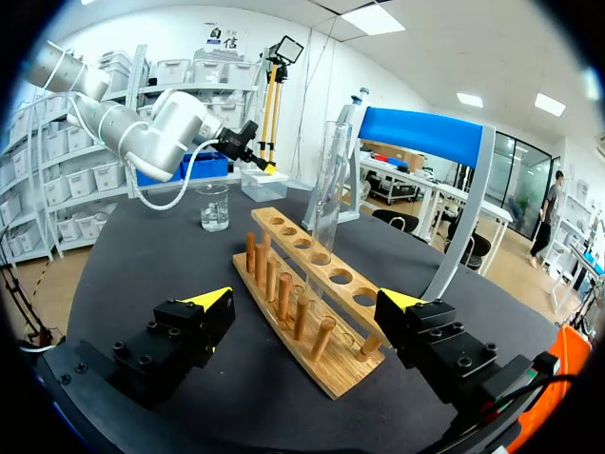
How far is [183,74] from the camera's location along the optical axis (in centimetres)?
105.8

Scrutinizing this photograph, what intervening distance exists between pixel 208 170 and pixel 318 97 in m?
1.902

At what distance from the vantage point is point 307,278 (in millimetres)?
203

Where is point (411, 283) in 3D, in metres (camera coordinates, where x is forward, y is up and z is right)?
(0.289, -0.095, 0.180)

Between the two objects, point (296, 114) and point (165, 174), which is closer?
point (165, 174)

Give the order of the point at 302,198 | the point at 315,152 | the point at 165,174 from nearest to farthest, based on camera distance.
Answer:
1. the point at 165,174
2. the point at 302,198
3. the point at 315,152

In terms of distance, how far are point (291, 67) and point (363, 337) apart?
2.812 metres

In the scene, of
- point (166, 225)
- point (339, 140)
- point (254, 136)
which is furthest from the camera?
point (254, 136)

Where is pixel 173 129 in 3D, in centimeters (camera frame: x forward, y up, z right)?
(28.7, 17.9, -24.3)

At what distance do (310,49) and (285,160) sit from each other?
1686 mm

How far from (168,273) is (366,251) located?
1.142 feet

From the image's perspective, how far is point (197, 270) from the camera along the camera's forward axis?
272mm

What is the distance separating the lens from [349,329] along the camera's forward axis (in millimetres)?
195

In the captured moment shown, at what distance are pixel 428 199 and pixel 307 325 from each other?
5.754ft

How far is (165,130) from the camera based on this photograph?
27.8 centimetres

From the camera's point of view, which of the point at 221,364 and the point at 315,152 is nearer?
the point at 221,364

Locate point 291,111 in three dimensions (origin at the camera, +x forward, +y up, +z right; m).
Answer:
(2.289, 1.483, -0.148)

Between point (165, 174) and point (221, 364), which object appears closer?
point (221, 364)

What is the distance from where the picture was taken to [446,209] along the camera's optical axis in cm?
283.2

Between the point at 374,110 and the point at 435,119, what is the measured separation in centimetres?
12.0

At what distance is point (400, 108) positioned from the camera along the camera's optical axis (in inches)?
135.40

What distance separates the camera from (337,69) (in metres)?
2.318

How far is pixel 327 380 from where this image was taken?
0.140m
